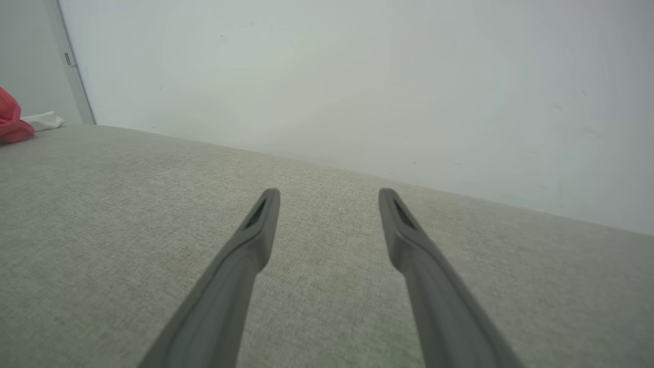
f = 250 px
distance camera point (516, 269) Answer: 0.165 m.
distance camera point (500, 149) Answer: 0.405 m.
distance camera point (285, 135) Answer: 0.538 m.
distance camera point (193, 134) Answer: 0.633 m.
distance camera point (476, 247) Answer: 0.183 m.
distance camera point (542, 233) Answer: 0.211 m.
